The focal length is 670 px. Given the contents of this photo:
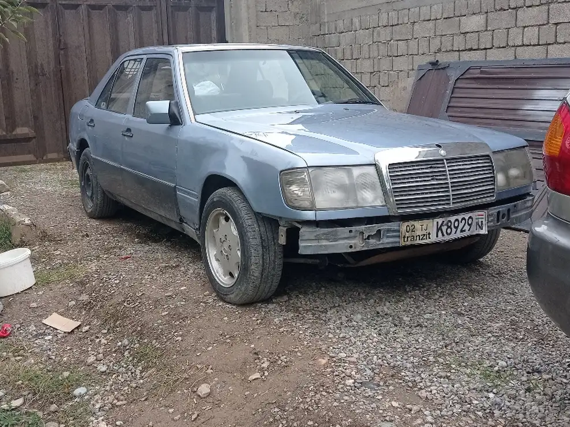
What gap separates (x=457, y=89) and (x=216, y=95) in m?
3.03

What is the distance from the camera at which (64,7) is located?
958 cm

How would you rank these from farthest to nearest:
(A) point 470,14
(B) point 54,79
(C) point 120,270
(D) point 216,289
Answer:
(B) point 54,79 → (A) point 470,14 → (C) point 120,270 → (D) point 216,289

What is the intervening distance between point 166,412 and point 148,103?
7.33ft

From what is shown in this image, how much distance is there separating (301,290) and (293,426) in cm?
137

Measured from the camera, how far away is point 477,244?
4.42 metres

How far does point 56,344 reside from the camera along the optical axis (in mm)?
3882

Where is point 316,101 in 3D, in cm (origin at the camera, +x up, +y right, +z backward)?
(81, 23, -481)

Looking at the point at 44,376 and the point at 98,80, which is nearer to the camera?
the point at 44,376

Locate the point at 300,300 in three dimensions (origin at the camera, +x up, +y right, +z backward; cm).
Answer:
(-51, 9, -393)

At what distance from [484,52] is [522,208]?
174 inches

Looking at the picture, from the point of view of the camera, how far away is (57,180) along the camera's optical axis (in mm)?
8439

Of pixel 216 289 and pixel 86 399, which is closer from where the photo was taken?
pixel 86 399

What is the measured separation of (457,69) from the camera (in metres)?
6.80

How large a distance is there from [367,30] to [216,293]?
257 inches

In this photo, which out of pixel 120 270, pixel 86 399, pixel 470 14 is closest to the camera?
pixel 86 399

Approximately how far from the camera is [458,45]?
8.17m

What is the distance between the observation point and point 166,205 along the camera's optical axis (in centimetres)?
468

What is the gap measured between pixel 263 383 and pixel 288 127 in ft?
5.27

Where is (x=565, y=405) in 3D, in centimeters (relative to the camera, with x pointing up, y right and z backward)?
(-81, 118, -286)

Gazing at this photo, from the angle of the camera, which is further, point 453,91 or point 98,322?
point 453,91

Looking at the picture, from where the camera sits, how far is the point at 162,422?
298cm

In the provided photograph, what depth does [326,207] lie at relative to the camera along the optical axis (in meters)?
3.36
